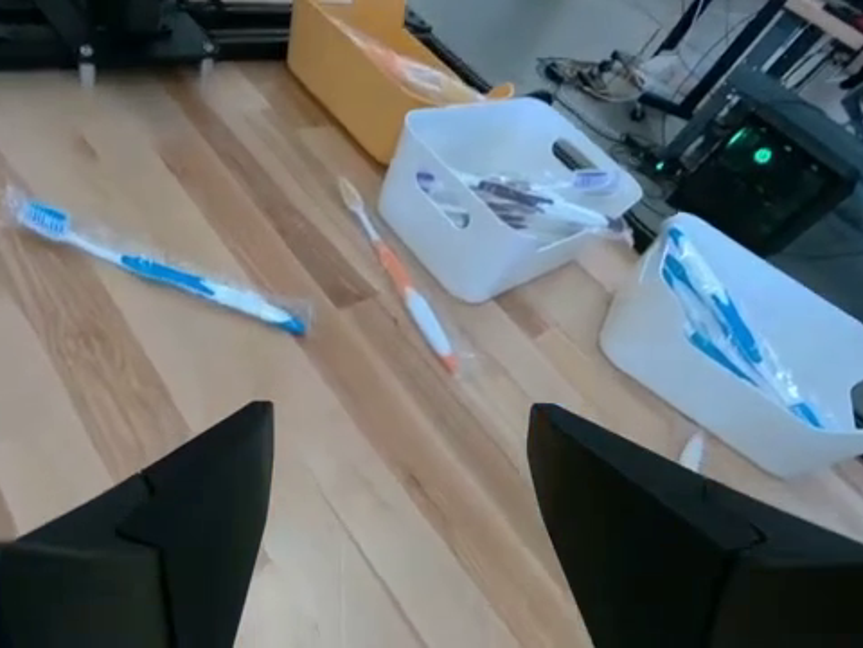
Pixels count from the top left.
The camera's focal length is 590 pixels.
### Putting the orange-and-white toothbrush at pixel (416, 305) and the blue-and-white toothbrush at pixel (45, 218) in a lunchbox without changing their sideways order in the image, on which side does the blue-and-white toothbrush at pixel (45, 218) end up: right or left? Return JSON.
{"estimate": "left"}

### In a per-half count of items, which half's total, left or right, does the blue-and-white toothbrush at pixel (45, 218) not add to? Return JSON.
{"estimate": "right"}

